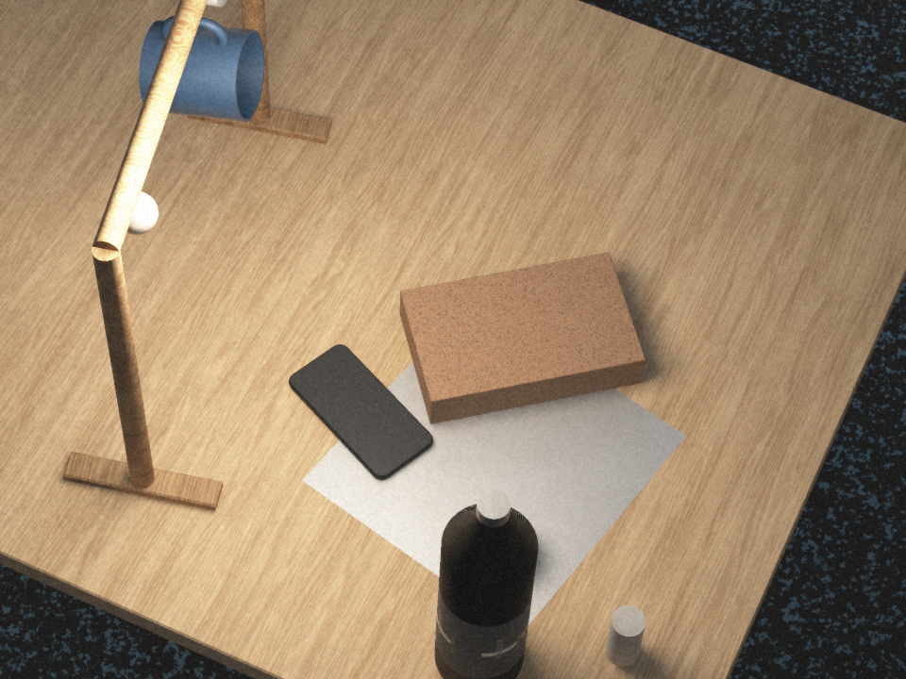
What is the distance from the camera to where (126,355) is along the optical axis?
7.233 ft

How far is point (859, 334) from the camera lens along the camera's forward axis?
256.0cm

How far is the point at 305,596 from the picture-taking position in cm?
237.3

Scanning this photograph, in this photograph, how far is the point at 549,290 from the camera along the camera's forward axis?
252.0 centimetres

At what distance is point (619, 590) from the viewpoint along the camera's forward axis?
93.98 inches

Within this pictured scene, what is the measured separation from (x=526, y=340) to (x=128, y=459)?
431 millimetres

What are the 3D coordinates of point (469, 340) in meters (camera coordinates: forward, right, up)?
(2.484, 0.017, -0.001)

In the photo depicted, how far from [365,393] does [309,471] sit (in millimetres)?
106

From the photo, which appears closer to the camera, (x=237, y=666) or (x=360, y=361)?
(x=237, y=666)

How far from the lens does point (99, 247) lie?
2.077 metres

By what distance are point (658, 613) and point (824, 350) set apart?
0.368 meters

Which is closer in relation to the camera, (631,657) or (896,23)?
(631,657)

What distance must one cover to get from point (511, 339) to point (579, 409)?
10.4cm

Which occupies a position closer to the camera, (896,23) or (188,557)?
(188,557)

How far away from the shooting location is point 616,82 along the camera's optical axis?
8.971 feet

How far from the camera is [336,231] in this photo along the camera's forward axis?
2.610 m

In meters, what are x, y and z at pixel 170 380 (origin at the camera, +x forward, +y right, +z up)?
(2.502, -0.297, -0.043)
